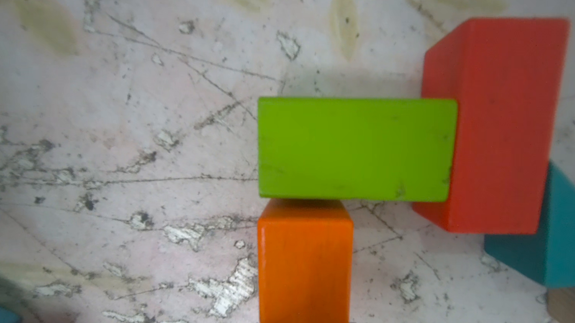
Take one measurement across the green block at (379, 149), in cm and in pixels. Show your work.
True span ≈ 6.0 cm
Edge pixels: (258, 149), (454, 150)
Span in pixels = √((454 - 258)² + (150 - 149)²) = 196 px
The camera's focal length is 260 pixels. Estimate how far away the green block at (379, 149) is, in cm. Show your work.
Distance = focal length · true span / span in pixels = 260 · 6.0 / 196 = 8.0 cm
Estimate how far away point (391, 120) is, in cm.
7.9
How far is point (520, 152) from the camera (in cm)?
7.8
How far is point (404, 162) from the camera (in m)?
0.080
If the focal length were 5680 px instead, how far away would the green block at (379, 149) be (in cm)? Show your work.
Distance = focal length · true span / span in pixels = 5680 · 6.0 / 196 = 173.9 cm
